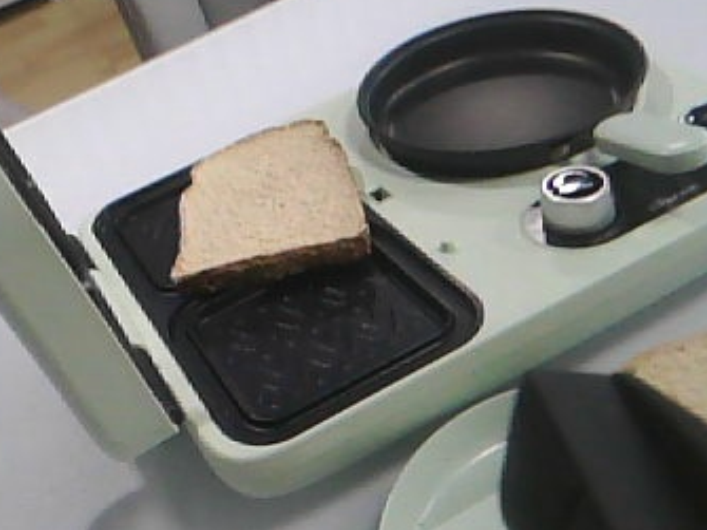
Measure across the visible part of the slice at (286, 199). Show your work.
Actual span ≈ 10.0 cm
Endpoints: (181, 224), (355, 183)
Span in the image = √((355 − 181)² + (224 − 183)²) = 179 px
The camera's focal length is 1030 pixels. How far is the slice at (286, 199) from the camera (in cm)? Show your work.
Depth = focal length × actual span ÷ span in the image = 1030 × 10.0 ÷ 179 = 57.5 cm
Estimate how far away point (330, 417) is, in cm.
45.1
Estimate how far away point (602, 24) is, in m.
0.630
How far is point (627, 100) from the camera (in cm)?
56.0
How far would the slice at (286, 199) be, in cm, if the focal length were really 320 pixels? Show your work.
Depth = focal length × actual span ÷ span in the image = 320 × 10.0 ÷ 179 = 17.9 cm
